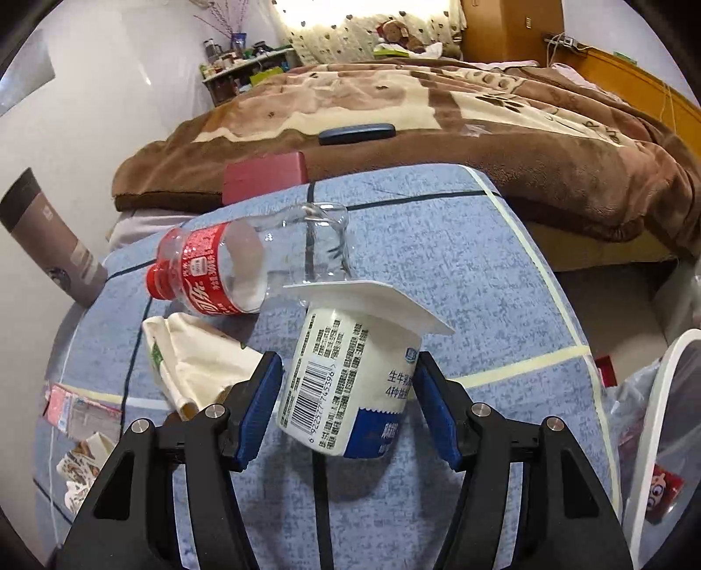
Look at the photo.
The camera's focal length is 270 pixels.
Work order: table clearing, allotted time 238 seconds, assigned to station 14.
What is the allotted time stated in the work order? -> 238 seconds
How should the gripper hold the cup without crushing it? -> Gently, by its sides, with light force.
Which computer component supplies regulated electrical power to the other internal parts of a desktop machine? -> The power supply unit
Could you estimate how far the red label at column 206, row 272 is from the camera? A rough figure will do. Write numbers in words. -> thirteen centimetres
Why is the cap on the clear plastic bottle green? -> The cap on the bottle is red, not green.
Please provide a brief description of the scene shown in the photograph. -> A two-fingered gripper is positioned around a white and blue cup above a blue cloth-covered surface strewn with assorted items, with a bed in the background.
